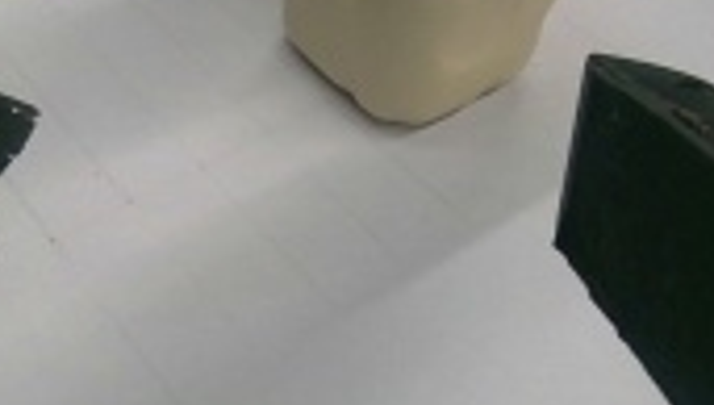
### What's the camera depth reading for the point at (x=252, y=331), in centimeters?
27.9 cm

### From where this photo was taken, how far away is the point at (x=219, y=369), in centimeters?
26.8 cm

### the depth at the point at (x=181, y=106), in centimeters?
33.5 cm

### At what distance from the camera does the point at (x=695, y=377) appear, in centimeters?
9.4 cm

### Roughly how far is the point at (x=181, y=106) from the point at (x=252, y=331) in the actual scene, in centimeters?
10.0 cm

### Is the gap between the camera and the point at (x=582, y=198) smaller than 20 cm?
yes

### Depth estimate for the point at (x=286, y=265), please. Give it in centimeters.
29.7 cm

